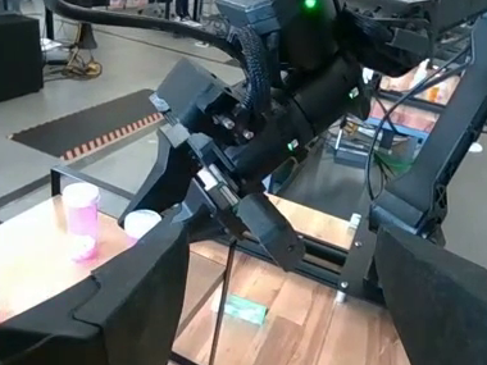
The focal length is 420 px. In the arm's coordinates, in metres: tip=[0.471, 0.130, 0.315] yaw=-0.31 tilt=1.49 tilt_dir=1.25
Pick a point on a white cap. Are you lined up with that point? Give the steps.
White cap: at (80, 194)
Going straight down, the gripper lands: below the picture
Offset right in the picture ≈ -0.136 m
Offset up in the picture ≈ 0.200 m
Picture right, in the arm's axes = (cos(yaw), sin(yaw)) = (cos(-0.31), sin(-0.31)) = (0.952, -0.305)
Picture up, in the arm's axes = (-sin(yaw), cos(yaw)) = (0.305, 0.952)
Move = offset right × picture right + offset up × picture up = -0.136 × (0.952, -0.305) + 0.200 × (0.305, 0.952) = (-0.068, 0.232) m
New position = tip + move = (0.471, 0.130) + (-0.068, 0.232) = (0.403, 0.362) m
Length of the move = √((-0.068)² + 0.232²) = 0.242 m
Lined up (within 0.02 m)? 0.242 ≥ 0.02, so no
